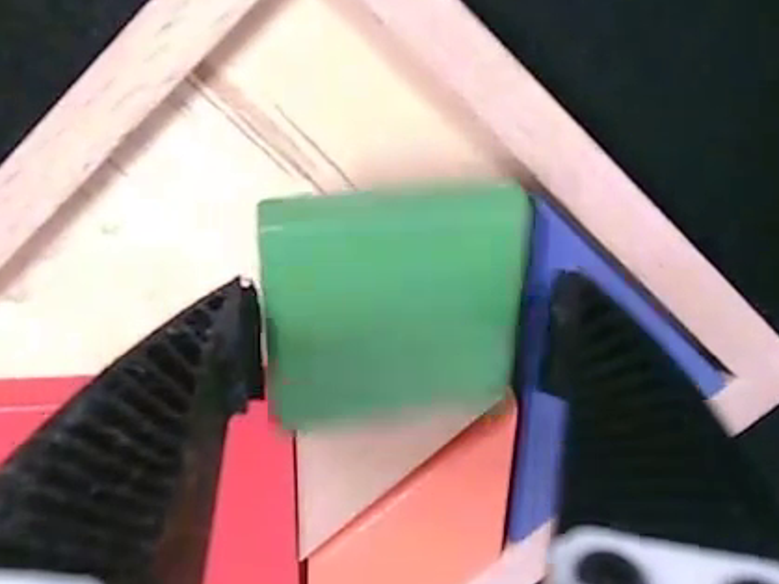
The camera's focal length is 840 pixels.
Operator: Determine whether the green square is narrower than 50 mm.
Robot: yes
